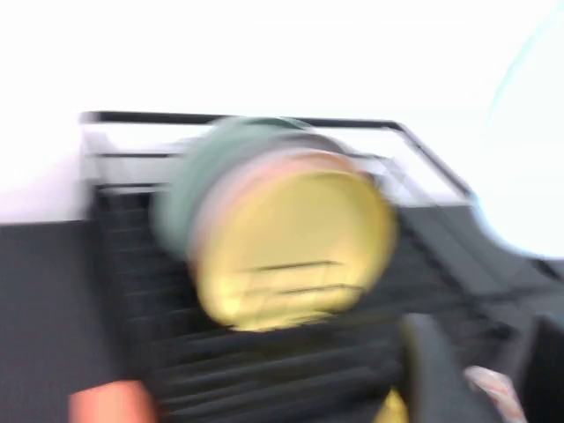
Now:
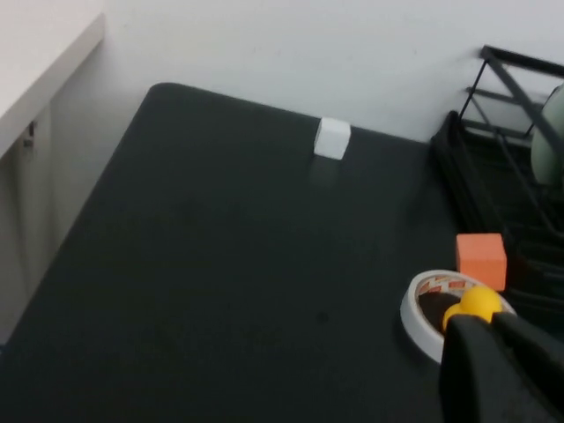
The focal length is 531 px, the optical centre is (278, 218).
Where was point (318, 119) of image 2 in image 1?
out of view
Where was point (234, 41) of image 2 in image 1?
out of view
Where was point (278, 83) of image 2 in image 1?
out of view
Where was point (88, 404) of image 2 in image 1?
out of view
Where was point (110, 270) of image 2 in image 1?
out of view
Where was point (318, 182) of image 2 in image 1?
out of view
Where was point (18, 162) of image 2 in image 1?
out of view
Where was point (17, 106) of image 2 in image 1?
out of view
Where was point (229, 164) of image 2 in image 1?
out of view
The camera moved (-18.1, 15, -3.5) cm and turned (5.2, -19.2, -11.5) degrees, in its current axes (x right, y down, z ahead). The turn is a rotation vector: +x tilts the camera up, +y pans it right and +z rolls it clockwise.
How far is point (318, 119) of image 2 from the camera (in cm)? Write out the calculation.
In image 1: out of view, so can't triangulate
Depth by eye ≈ 68.8 cm
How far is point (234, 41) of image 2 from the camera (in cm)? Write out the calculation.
In image 1: out of view, so can't triangulate
Depth by eye ≈ 66.2 cm
